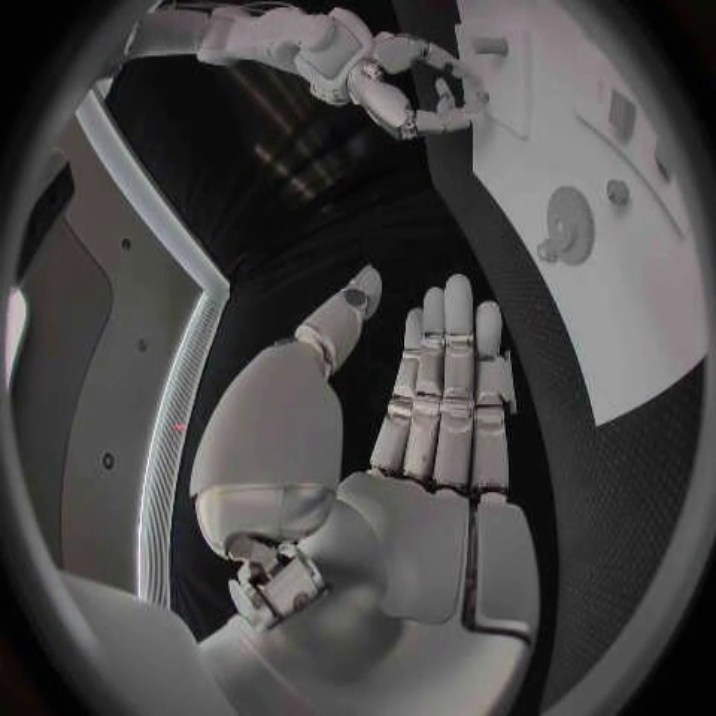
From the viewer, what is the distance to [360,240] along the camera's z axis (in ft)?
3.573

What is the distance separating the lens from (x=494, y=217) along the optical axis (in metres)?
0.273

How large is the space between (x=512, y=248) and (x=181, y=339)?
171.9 cm

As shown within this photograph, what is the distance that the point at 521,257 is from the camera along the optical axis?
231 millimetres

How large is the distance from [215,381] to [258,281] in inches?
25.15

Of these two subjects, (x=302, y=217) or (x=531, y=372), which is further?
(x=302, y=217)

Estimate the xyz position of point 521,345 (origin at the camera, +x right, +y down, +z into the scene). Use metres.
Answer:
(0.279, -0.020, 0.291)

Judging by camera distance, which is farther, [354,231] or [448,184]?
[354,231]

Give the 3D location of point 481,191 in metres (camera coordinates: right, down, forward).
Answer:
(0.220, -0.247, 0.288)

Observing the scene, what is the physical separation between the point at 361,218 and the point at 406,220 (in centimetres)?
31.3

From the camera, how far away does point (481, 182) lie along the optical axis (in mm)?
274

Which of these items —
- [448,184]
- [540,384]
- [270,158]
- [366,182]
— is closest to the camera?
[540,384]

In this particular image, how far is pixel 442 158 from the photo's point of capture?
0.412m

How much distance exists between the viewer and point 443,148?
375 millimetres

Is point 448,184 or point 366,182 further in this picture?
point 366,182

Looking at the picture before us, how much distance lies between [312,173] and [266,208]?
1.211 ft

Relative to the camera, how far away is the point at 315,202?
118.6 cm

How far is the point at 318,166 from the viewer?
3.236 feet

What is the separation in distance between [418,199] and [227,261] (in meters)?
1.473

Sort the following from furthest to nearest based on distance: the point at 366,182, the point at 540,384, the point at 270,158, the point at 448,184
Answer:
the point at 366,182 → the point at 270,158 → the point at 448,184 → the point at 540,384

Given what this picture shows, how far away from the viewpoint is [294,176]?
1.009 meters

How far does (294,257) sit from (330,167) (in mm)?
522

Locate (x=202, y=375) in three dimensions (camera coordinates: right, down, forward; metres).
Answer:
(-1.137, 0.091, 1.193)
